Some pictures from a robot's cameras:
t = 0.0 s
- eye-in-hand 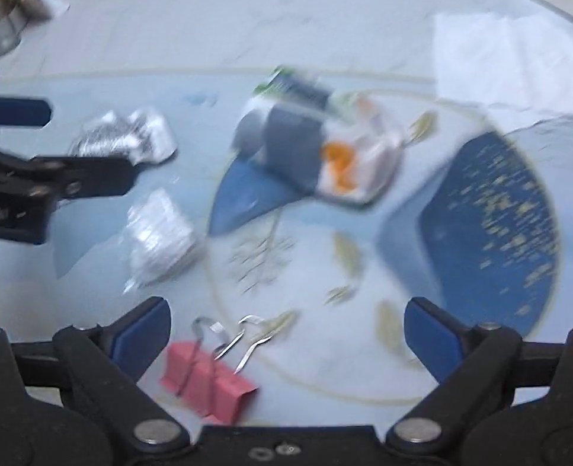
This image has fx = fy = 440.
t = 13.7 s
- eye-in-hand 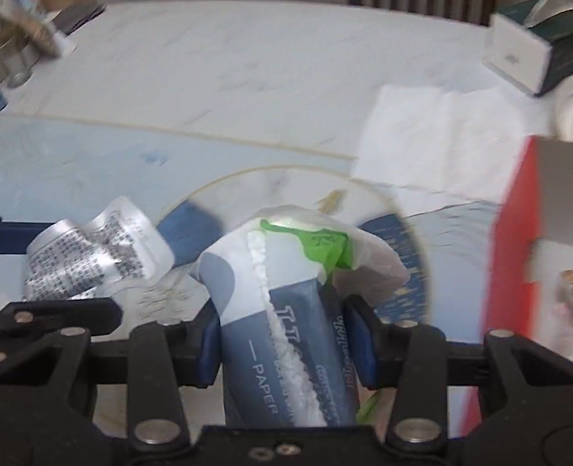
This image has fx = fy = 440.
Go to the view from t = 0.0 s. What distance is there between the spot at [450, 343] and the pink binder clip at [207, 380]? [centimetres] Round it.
16 cm.
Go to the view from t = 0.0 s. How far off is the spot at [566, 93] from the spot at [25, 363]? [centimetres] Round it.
43 cm.
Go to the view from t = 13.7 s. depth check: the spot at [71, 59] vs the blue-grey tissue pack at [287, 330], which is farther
The spot at [71, 59].
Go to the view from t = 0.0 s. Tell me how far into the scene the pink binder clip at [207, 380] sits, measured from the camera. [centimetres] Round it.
23 cm.
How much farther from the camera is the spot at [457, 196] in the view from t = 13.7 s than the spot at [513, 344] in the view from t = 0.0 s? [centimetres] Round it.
29 cm.
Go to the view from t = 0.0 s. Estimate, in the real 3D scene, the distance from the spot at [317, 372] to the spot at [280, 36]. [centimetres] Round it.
33 cm.
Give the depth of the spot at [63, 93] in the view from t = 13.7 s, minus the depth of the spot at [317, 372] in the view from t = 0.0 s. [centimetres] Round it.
31 cm.
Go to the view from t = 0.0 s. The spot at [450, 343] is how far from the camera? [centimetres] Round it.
10 cm.
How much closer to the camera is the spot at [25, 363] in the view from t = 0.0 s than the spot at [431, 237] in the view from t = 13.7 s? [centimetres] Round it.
27 cm.
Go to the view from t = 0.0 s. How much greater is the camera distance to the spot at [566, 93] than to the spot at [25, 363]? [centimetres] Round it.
25 cm.
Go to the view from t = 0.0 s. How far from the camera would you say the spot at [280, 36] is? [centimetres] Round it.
42 cm.
